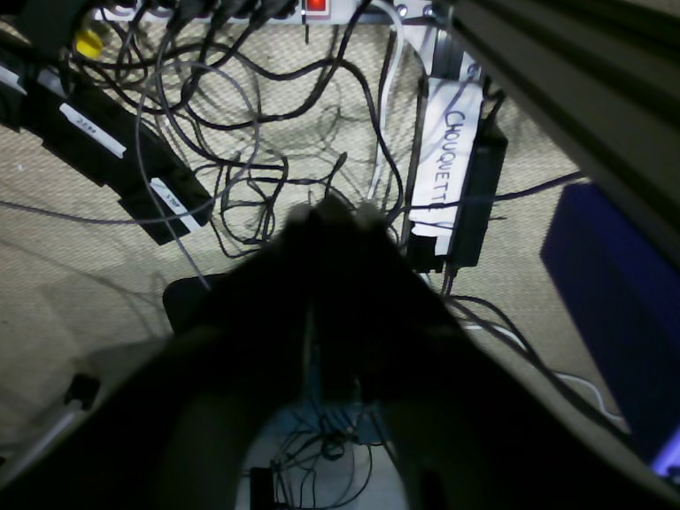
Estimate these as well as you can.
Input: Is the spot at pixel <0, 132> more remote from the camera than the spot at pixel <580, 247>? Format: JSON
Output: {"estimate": true}
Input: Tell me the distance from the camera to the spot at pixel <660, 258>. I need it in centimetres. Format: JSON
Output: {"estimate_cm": 17}
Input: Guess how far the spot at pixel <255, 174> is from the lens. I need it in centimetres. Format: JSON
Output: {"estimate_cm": 68}
